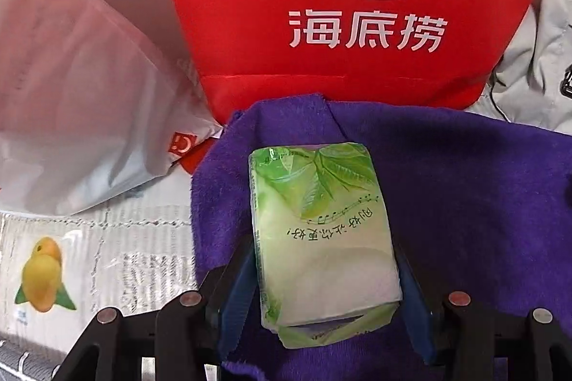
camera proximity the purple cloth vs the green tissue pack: the green tissue pack
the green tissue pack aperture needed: 5cm
